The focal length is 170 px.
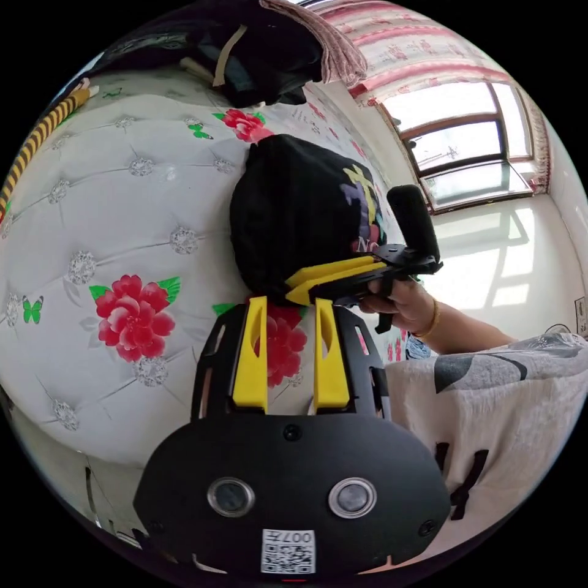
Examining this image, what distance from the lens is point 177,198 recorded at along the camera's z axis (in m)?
0.144

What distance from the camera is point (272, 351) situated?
0.674ft

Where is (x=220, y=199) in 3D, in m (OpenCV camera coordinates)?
(-0.094, -0.123, 0.182)

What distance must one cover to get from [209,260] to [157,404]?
151 millimetres

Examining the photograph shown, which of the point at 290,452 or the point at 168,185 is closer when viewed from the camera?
the point at 290,452

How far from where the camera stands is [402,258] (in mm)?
170

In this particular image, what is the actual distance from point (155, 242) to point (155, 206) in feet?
0.141

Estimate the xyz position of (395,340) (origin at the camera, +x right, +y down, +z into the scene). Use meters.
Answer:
(0.439, 0.183, 0.666)

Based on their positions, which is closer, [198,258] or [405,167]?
[198,258]

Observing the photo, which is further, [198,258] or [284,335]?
[284,335]

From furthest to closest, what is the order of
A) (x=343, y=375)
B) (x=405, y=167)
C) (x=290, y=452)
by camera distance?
(x=405, y=167), (x=343, y=375), (x=290, y=452)

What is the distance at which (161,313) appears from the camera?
0.415ft

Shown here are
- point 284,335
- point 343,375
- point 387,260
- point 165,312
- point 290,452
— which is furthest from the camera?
point 284,335

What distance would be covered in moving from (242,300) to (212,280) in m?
0.040

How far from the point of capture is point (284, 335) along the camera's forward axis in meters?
0.222

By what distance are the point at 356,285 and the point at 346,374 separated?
0.101 m

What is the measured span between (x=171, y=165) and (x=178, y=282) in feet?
0.488

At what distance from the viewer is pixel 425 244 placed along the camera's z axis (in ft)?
0.554

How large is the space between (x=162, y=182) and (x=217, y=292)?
14.5 cm

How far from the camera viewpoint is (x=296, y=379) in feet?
0.739

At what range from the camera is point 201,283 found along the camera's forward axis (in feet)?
0.521

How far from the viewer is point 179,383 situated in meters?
0.124

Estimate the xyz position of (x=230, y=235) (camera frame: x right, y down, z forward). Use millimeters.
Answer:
(-77, -75, 186)
